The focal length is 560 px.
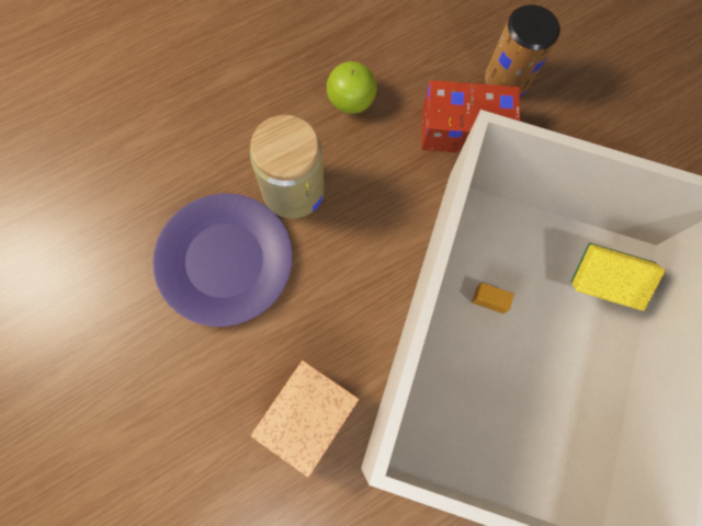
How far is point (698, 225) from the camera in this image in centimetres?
66.4

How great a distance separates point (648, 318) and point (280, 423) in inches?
18.63

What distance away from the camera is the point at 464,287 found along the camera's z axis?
2.397ft

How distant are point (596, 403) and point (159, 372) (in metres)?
0.540

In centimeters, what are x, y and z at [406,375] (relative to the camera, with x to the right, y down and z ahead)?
(5.2, 10.6, 53.4)

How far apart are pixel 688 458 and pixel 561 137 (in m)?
0.344

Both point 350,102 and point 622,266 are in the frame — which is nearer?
point 622,266

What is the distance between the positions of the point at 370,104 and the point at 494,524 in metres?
0.532

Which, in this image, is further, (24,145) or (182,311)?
(24,145)

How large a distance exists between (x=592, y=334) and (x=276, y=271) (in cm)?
41.1

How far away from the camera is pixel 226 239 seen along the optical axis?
738 millimetres

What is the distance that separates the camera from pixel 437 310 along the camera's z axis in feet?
2.367

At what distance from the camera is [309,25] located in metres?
0.833

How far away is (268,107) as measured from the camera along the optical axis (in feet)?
2.609

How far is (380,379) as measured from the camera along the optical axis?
0.700m

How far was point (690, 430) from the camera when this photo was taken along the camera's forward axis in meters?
0.556

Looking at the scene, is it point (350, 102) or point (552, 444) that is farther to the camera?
point (350, 102)

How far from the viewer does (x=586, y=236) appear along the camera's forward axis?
0.753 metres

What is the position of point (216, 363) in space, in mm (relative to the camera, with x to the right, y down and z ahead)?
(-167, 124, 700)

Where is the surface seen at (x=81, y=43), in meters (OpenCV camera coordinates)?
(-0.389, -0.318, 0.815)

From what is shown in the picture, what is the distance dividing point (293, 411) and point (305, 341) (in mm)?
111
